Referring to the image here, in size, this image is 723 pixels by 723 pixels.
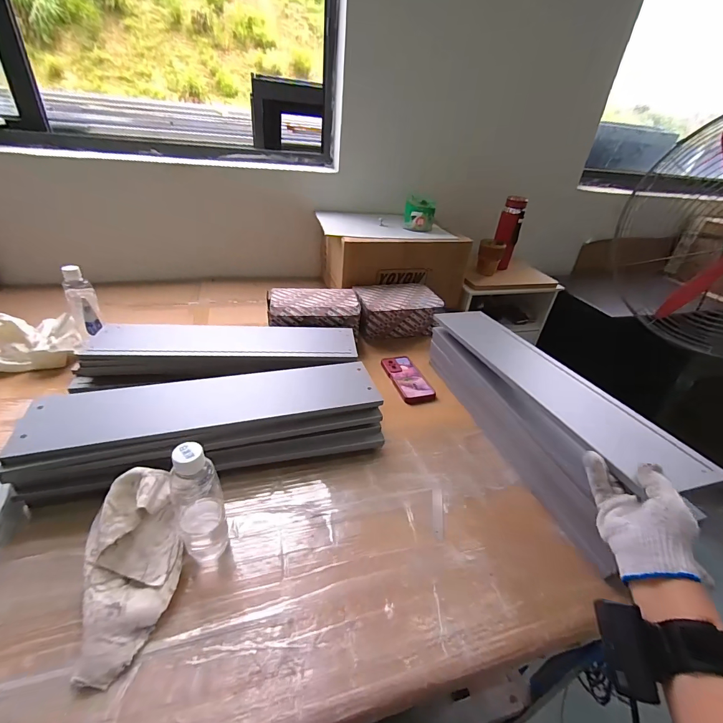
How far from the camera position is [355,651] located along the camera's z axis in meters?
0.424

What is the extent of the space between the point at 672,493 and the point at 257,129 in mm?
1746

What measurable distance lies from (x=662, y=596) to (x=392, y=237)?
1.016 metres

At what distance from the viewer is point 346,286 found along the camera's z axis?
3.640ft

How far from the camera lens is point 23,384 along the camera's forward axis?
795mm

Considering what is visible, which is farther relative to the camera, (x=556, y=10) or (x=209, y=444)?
(x=556, y=10)

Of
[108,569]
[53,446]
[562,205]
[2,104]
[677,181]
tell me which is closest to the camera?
[108,569]

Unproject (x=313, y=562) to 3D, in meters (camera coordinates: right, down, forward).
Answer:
(-0.068, 0.282, 0.504)

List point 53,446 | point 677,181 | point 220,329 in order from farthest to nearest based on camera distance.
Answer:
point 677,181 > point 220,329 > point 53,446

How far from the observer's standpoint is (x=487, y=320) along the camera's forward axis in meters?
0.876

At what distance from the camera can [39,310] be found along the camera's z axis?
1056mm

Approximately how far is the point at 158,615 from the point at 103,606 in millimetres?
60

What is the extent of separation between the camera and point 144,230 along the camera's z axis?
49.59 inches

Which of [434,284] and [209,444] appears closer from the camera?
[209,444]

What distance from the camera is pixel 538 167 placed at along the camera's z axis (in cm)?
155.2

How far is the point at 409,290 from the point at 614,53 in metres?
1.215

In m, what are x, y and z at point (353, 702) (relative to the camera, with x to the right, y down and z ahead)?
(-0.009, 0.372, 0.392)

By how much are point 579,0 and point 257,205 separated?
1.276m

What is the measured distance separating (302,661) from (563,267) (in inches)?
77.49

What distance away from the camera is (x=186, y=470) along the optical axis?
40.9 cm

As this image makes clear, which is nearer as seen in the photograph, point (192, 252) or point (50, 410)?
point (50, 410)

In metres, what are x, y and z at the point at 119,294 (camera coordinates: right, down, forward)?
(-0.740, -0.205, 1.097)

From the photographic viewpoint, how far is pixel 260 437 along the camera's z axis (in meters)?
0.616
